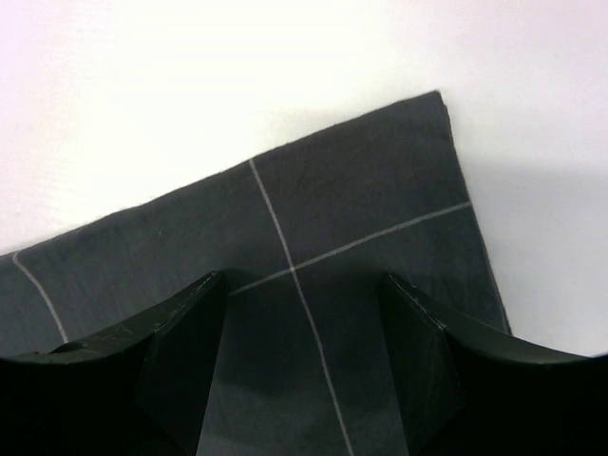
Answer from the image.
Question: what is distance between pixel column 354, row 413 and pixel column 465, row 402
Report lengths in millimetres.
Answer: 93

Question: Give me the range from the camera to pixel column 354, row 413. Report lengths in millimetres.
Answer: 150

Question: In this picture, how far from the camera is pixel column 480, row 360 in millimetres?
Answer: 62

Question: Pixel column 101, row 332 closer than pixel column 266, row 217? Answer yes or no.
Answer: yes

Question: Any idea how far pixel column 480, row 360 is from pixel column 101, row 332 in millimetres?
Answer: 81

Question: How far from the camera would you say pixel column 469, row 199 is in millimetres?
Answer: 148

